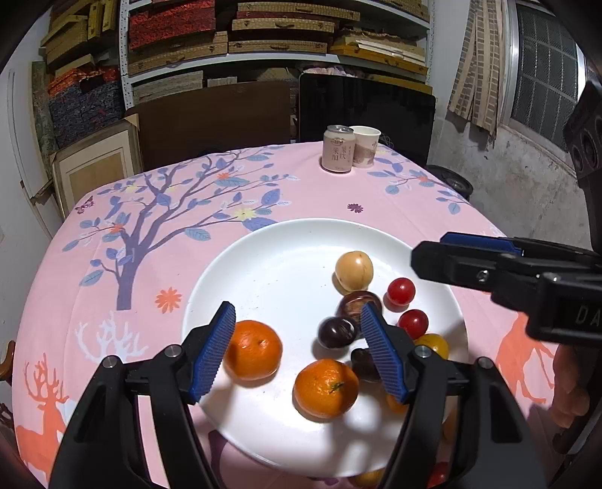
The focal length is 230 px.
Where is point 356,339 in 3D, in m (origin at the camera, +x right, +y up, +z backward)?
(0.055, -0.085, -0.196)

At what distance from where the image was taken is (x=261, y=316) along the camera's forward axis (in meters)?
0.211

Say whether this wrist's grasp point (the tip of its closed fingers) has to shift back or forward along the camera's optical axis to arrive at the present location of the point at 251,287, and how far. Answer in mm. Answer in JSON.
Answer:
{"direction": "forward", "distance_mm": 99}

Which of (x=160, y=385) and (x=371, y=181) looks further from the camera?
(x=371, y=181)

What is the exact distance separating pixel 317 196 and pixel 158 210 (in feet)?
0.906

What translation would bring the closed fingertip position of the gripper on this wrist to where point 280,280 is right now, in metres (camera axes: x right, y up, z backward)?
(-0.018, 0.000, -0.111)

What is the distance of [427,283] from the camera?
0.223 m

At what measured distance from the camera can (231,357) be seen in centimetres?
14.5

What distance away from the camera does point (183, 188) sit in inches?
15.67

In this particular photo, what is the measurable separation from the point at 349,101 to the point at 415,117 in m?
0.551

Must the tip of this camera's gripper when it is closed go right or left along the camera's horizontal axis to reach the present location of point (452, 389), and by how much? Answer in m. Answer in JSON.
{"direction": "right", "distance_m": 0.057}

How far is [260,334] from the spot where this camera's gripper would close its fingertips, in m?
0.046

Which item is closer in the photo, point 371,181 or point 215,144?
point 371,181

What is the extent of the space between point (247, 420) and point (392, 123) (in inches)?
61.64

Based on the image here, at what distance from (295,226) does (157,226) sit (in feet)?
0.715

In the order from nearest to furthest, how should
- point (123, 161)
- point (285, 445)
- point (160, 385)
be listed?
1. point (160, 385)
2. point (285, 445)
3. point (123, 161)

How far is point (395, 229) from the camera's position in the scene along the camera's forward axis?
0.328 m

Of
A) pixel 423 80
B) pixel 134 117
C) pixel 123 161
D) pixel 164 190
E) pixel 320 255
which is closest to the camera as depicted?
pixel 320 255

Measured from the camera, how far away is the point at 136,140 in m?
0.879

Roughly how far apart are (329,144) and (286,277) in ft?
0.996

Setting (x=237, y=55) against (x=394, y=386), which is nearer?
(x=394, y=386)

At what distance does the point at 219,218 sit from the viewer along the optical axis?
1.083 feet

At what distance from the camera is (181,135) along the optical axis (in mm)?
1004

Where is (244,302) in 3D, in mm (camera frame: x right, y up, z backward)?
(-52, -54, -218)

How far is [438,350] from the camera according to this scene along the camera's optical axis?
0.149 metres

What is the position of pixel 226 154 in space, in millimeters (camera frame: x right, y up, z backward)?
(-168, 219, -498)
